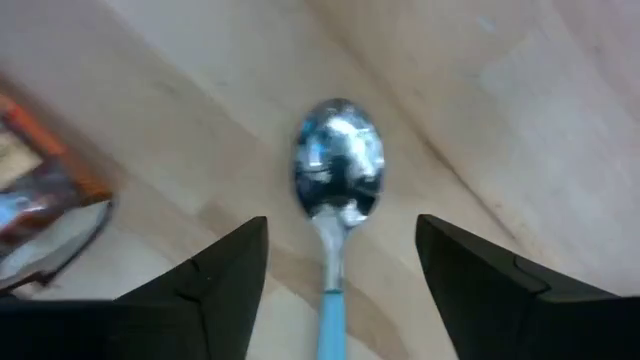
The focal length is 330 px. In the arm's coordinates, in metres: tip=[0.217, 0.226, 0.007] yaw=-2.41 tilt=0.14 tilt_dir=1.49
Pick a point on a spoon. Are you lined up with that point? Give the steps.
Spoon: at (336, 190)
Going straight down, the gripper lands at: (350, 224)
Offset right in the picture ≈ -0.004 m
Offset up in the picture ≈ 0.013 m
Picture right, in the arm's axes = (cos(yaw), sin(yaw)) = (cos(-2.41), sin(-2.41)) = (-0.744, -0.668)
Picture up, in the arm's axes = (-sin(yaw), cos(yaw)) = (0.668, -0.744)
Move = offset right × picture right + offset up × picture up = -0.004 × (-0.744, -0.668) + 0.013 × (0.668, -0.744) = (0.012, -0.007) m
New position = tip + move = (0.217, 0.226) + (0.012, -0.007) = (0.229, 0.219) m
Length of the move = √(0.012² + (-0.007)²) = 0.014 m
Lined up (within 0.02 m)? 0.014 < 0.02, so yes
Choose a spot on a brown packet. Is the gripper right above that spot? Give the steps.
Brown packet: at (45, 216)
Going straight down, the gripper lands at: (350, 224)
Offset right in the picture ≈ -0.093 m
Offset up in the picture ≈ 0.010 m
Picture right, in the arm's axes = (cos(yaw), sin(yaw)) = (cos(-2.41), sin(-2.41)) = (-0.744, -0.668)
Picture up, in the arm's axes = (-sin(yaw), cos(yaw)) = (0.668, -0.744)
Move = offset right × picture right + offset up × picture up = -0.093 × (-0.744, -0.668) + 0.010 × (0.668, -0.744) = (0.076, 0.055) m
New position = tip + move = (0.217, 0.226) + (0.076, 0.055) = (0.293, 0.281) m
Length of the move = √(0.076² + 0.055²) = 0.094 m
Lined up (within 0.02 m)? 0.094 ≥ 0.02, so no
